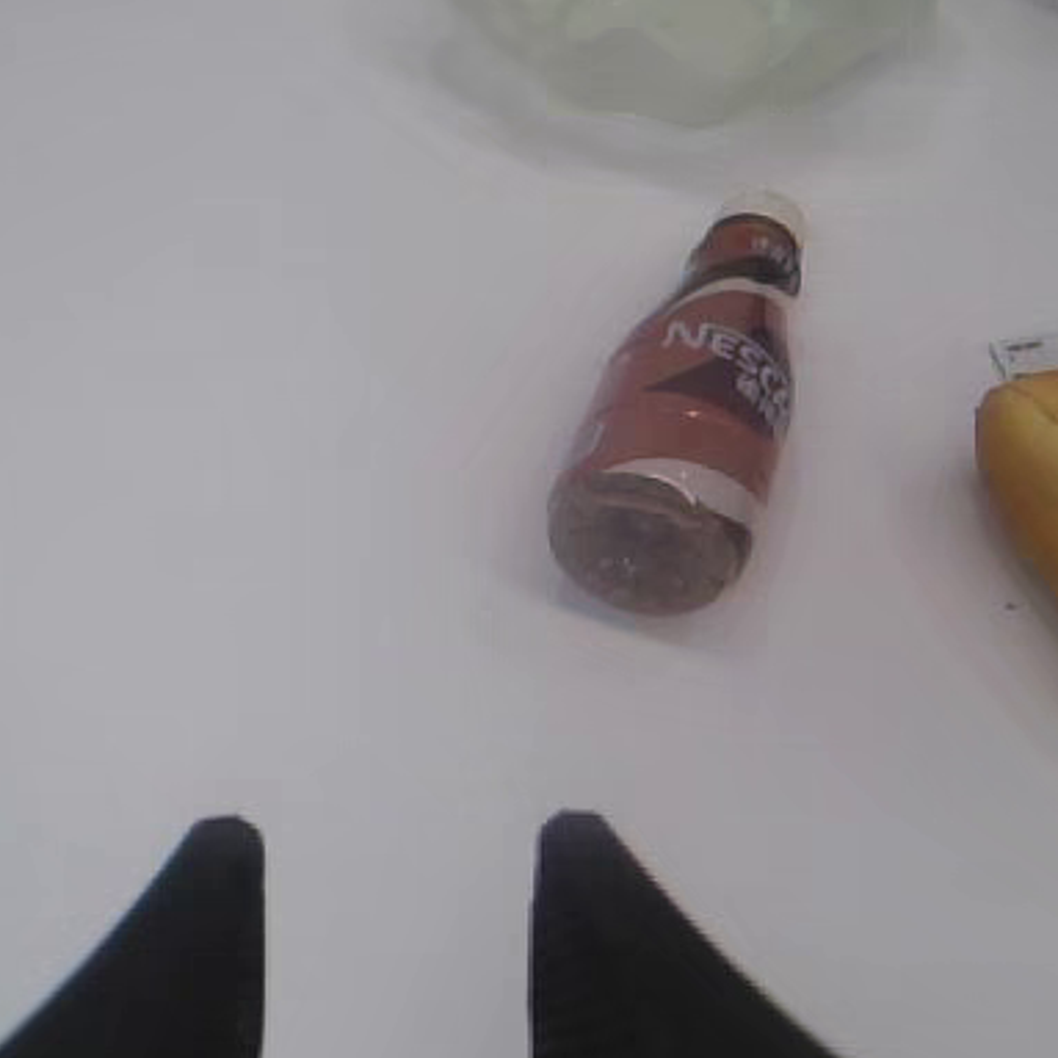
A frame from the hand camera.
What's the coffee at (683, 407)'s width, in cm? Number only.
5.4
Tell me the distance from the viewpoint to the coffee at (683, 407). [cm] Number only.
38.2
